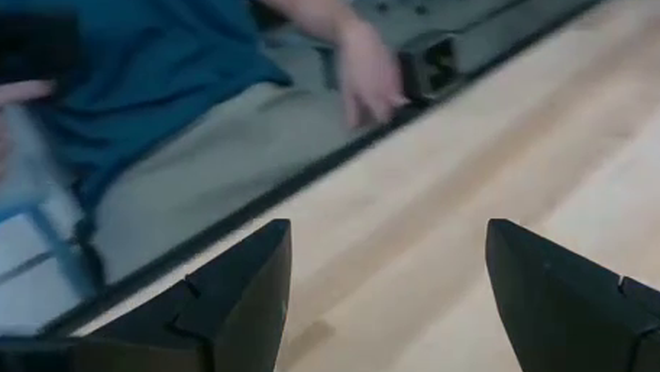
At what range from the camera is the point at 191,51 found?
69.0cm

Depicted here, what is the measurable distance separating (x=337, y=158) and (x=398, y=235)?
0.102m

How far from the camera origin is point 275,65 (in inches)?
32.36

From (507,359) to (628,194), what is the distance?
12.7 centimetres

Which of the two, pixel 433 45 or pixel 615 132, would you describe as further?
pixel 433 45

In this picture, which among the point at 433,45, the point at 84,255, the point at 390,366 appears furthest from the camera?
the point at 84,255

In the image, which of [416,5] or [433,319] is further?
[416,5]

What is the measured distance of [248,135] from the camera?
0.640 meters

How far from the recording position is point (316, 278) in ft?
0.830

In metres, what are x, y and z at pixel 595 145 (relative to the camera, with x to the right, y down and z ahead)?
(0.169, -0.026, 0.291)

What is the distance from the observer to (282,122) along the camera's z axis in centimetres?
66.1

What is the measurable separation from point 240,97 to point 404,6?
3115 millimetres

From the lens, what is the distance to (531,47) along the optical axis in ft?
1.436

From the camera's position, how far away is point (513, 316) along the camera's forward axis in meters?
0.093

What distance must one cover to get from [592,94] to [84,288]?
73.2 centimetres

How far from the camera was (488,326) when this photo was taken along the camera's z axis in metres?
0.205

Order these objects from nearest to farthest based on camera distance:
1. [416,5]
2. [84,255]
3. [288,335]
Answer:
1. [288,335]
2. [84,255]
3. [416,5]

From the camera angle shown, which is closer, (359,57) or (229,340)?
(229,340)

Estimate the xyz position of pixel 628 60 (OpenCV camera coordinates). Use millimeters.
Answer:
(250, -105, 376)

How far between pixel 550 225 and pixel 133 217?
0.515 meters

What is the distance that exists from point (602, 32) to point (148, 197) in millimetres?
548

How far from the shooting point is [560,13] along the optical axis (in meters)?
0.488

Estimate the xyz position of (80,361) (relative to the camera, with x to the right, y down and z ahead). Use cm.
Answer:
(-1.8, 1.3, 3.6)
